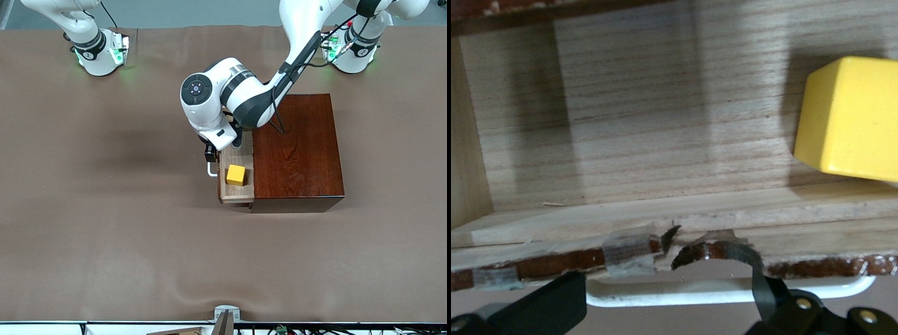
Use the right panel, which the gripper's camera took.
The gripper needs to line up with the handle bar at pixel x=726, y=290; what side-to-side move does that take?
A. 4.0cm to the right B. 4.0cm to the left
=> A
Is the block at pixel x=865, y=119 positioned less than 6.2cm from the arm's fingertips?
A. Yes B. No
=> B
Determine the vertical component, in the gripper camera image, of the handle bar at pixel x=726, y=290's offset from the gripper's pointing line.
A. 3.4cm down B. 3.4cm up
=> A
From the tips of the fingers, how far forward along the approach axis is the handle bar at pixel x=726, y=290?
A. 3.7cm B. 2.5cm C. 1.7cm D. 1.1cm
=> A
